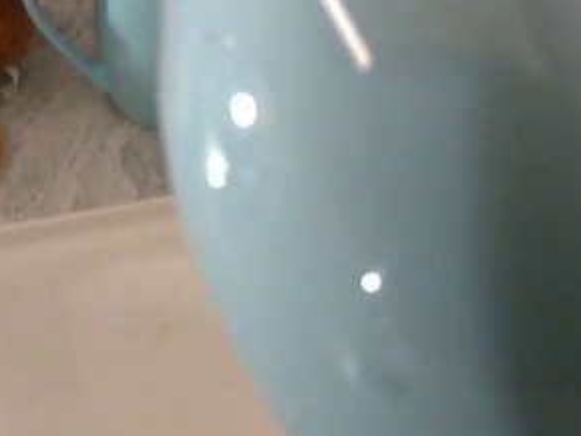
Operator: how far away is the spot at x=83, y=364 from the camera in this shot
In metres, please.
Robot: roughly 0.347 meters
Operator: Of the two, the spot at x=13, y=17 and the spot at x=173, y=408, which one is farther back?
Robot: the spot at x=13, y=17
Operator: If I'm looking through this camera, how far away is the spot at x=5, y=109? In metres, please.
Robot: roughly 0.458 meters
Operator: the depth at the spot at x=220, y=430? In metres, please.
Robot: roughly 0.336 meters
